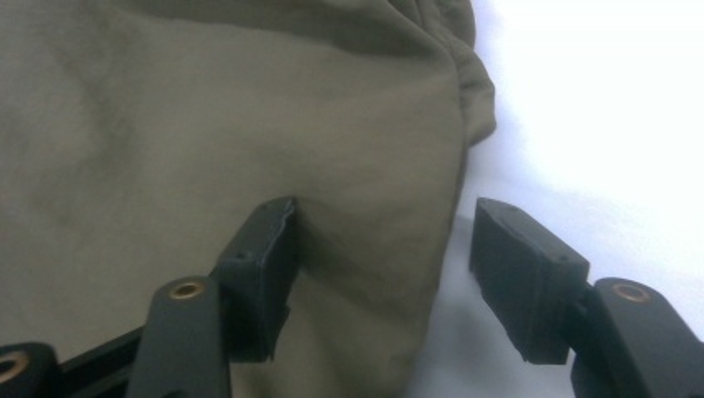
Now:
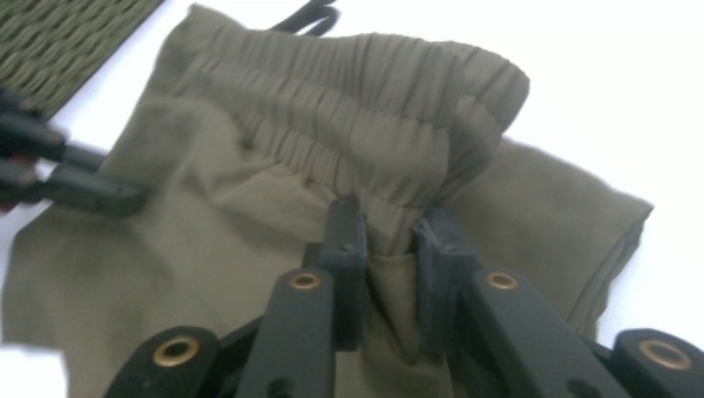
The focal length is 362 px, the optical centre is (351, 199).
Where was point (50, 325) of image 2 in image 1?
out of view
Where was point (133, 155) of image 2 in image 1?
out of view
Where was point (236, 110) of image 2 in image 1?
out of view
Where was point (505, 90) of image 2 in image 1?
moved
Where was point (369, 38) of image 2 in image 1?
out of view
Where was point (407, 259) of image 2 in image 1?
moved
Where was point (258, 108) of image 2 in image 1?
out of view
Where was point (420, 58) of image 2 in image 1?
moved
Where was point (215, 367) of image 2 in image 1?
on the gripper
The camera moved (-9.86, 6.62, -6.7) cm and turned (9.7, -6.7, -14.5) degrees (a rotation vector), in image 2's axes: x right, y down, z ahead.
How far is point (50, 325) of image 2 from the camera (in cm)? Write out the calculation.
Match in image 1: out of view, so can't triangulate
Depth by eye ≈ 18.8 cm
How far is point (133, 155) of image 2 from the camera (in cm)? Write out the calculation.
Match in image 1: out of view, so can't triangulate
Depth by eye ≈ 18.6 cm
